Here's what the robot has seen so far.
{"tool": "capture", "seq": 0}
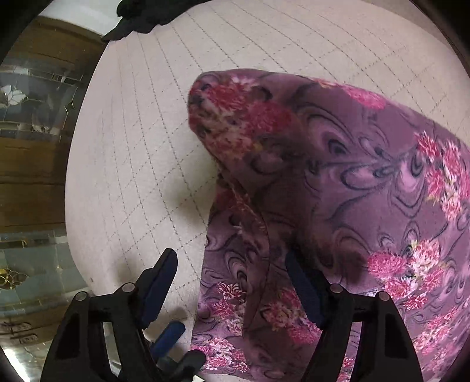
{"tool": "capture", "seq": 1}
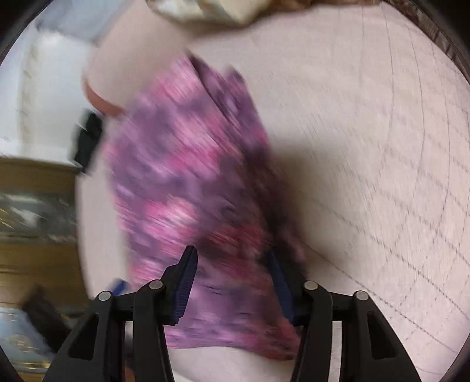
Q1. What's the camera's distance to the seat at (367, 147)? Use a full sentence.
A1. The camera is separated from the seat at (367, 147) by 9.8 centimeters.

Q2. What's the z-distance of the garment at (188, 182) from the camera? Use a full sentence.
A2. Relative to the camera, the garment at (188, 182) sits at a depth of 12.5 centimeters.

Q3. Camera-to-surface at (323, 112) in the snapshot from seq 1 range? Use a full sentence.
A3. The camera sees the surface at (323, 112) in the snapshot from seq 1 at a depth of 11.7 centimeters.

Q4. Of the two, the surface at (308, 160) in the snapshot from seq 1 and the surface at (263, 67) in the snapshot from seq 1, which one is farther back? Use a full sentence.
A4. Of the surface at (308, 160) in the snapshot from seq 1 and the surface at (263, 67) in the snapshot from seq 1, the more remote from the camera is the surface at (263, 67) in the snapshot from seq 1.

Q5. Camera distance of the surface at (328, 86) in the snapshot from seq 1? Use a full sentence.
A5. Relative to the camera, the surface at (328, 86) in the snapshot from seq 1 sits at a depth of 11.3 centimeters.

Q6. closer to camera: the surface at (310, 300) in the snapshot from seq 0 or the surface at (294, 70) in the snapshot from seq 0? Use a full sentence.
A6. Looking at the surface at (310, 300) in the snapshot from seq 0 and the surface at (294, 70) in the snapshot from seq 0, what sits nearer the lens is the surface at (310, 300) in the snapshot from seq 0.

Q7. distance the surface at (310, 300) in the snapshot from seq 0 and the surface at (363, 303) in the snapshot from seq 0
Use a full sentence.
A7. Measured in 3D, the distance from the surface at (310, 300) in the snapshot from seq 0 to the surface at (363, 303) in the snapshot from seq 0 is 2.8 centimeters.

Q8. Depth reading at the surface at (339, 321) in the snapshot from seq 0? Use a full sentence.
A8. Judging by eye, the surface at (339, 321) in the snapshot from seq 0 is 4.9 centimeters from the camera.

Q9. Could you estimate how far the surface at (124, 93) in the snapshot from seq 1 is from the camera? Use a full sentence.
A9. The camera is separated from the surface at (124, 93) in the snapshot from seq 1 by 36.1 centimeters.

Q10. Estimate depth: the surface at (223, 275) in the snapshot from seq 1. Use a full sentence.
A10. From the lens, the surface at (223, 275) in the snapshot from seq 1 is about 11.3 centimeters away.

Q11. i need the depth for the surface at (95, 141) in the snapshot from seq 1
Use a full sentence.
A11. The surface at (95, 141) in the snapshot from seq 1 lies at roughly 44.0 centimeters from the camera.

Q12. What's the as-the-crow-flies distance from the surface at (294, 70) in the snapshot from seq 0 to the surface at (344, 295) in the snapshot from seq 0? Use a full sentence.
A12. The straight-line distance between the surface at (294, 70) in the snapshot from seq 0 and the surface at (344, 295) in the snapshot from seq 0 is 15.8 centimeters.

